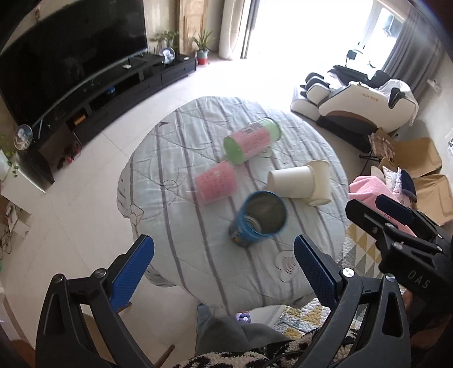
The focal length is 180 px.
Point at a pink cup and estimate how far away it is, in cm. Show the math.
Position in the image: (216, 183)
Edges: (198, 191), (234, 174)
Apparent span = sqrt((234 - 198)^2 + (191 - 174)^2) = 40 px
Real span: about 6.9 cm
Distance = focal length * real span / apparent span = 180 * 6.9 / 40 = 31.1 cm
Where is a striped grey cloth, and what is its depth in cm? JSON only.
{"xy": [195, 256], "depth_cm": 28.4}
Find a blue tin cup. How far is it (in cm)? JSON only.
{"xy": [260, 219], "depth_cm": 26.5}
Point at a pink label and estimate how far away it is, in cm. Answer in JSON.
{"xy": [252, 138], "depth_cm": 34.4}
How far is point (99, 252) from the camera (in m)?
0.843
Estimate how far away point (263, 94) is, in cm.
174.5
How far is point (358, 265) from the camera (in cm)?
60.7
